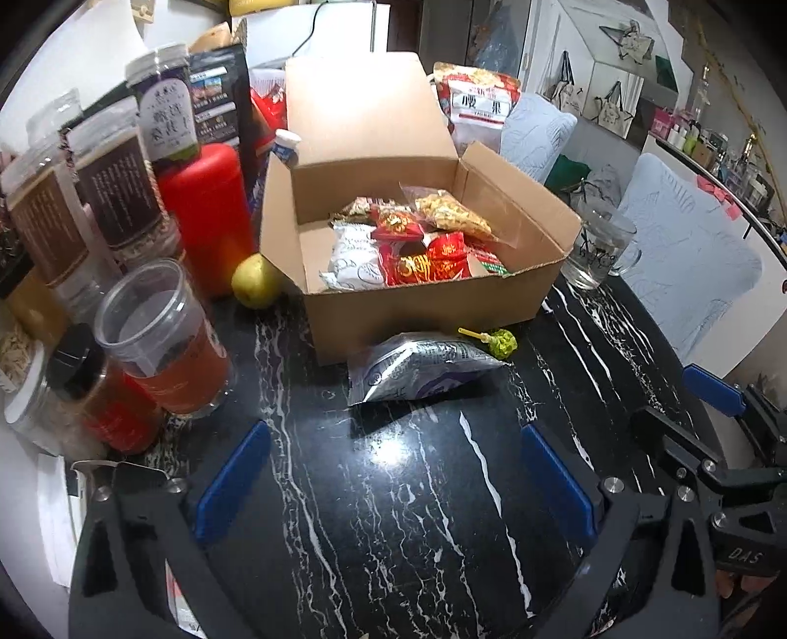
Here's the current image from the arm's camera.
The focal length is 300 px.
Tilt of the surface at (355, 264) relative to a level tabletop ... 23°
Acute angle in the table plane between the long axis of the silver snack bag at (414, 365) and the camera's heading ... 72°
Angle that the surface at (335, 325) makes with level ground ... 88°
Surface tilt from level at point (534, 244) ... 88°
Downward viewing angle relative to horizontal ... 49°
